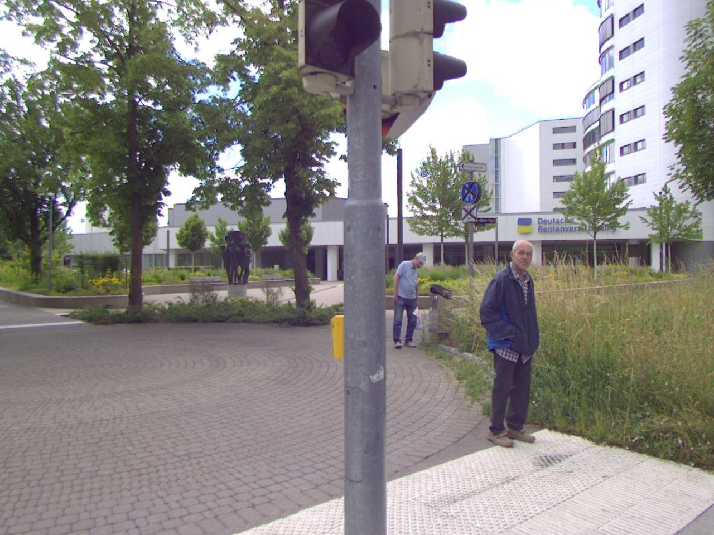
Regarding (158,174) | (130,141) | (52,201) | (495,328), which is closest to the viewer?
(495,328)

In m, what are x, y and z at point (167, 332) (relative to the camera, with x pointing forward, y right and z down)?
(11.89, -4.12, 1.36)

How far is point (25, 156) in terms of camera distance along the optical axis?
72.2ft

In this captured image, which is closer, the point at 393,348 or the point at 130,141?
the point at 393,348

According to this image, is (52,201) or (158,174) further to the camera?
(52,201)

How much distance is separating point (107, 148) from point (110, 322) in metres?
4.17

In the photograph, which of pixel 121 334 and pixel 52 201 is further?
pixel 52 201

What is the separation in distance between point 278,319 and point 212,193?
5764 millimetres

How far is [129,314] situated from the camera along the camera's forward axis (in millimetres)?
14053

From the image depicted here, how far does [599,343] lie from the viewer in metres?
5.67

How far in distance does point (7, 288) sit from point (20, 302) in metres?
3.66

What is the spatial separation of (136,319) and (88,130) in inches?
198

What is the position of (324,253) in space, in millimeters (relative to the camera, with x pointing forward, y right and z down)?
(66654, -3897, -1628)

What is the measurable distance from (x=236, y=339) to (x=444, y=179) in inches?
679

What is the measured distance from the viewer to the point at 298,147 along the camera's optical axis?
1437cm

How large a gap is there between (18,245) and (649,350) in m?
31.6

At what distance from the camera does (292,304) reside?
16.8 meters

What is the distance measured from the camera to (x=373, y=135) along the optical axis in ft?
8.23

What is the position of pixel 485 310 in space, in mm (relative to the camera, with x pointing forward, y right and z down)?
(4640, 1058, 340)

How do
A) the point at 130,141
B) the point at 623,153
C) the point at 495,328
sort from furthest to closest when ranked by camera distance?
the point at 623,153 > the point at 130,141 > the point at 495,328

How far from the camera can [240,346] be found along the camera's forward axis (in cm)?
1003

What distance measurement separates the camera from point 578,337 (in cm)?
591

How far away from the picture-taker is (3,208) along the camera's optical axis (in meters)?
24.5
